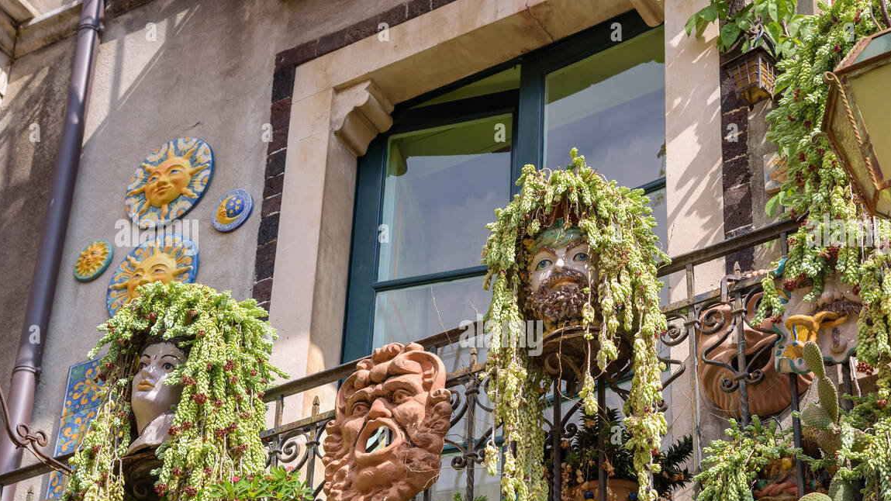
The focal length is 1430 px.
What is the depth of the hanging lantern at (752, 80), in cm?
669.1
